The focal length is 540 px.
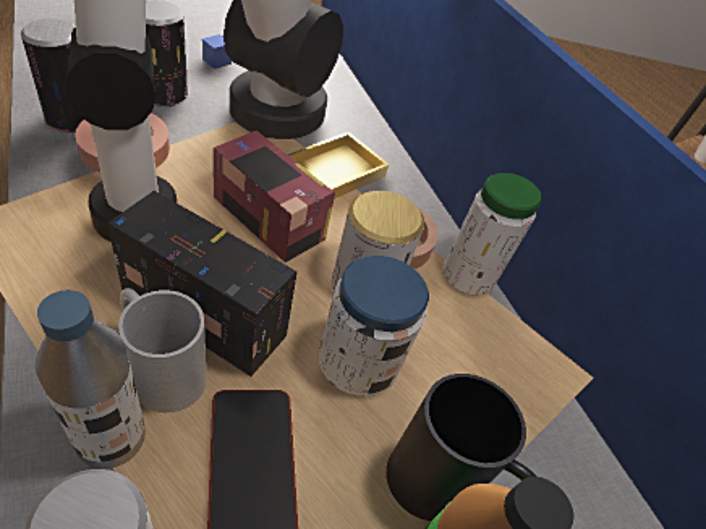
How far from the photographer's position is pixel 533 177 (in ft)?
3.025

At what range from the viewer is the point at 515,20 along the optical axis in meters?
0.916

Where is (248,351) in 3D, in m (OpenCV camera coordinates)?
(-0.094, 0.078, 0.468)

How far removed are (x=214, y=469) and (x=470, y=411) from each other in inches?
8.35

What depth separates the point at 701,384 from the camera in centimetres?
70.1

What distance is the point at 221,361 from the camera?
501 millimetres

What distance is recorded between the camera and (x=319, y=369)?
1.695 feet

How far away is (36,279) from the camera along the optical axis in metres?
0.523

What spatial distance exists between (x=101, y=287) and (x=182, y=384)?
175mm

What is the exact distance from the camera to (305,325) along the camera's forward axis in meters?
0.549

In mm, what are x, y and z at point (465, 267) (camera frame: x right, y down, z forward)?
(118, 5, 594)

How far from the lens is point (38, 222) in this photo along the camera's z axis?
0.575 metres

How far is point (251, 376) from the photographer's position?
495 mm

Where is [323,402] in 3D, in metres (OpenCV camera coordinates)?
(-0.029, 0.129, 0.493)
